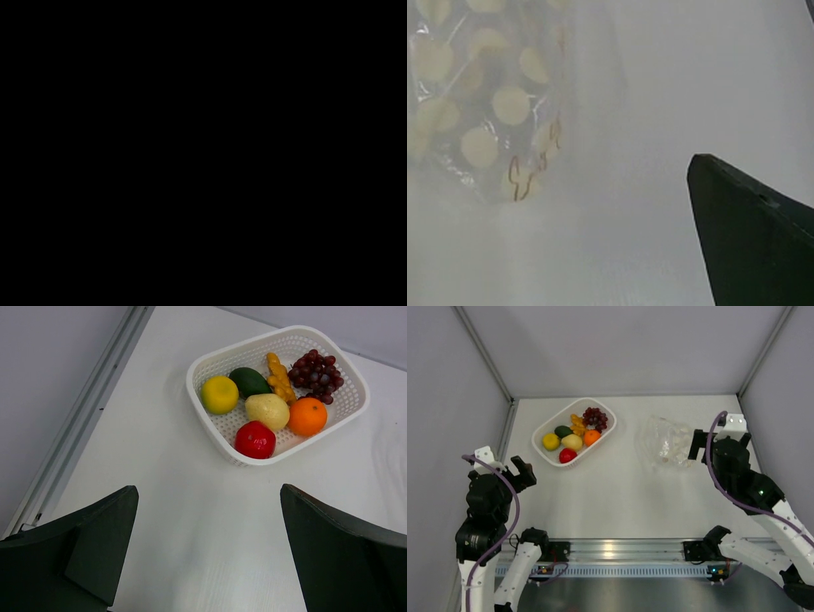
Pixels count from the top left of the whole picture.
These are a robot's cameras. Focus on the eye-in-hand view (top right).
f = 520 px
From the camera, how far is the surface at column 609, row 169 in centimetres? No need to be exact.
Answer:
48 centimetres
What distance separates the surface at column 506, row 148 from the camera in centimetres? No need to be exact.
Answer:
47 centimetres
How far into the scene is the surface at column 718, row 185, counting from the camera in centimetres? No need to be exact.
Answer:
13 centimetres
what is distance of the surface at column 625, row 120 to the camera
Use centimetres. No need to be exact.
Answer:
49 centimetres
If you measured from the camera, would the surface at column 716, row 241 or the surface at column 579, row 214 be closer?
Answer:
The surface at column 716, row 241
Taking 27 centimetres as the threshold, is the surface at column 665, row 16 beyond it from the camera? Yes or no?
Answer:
Yes
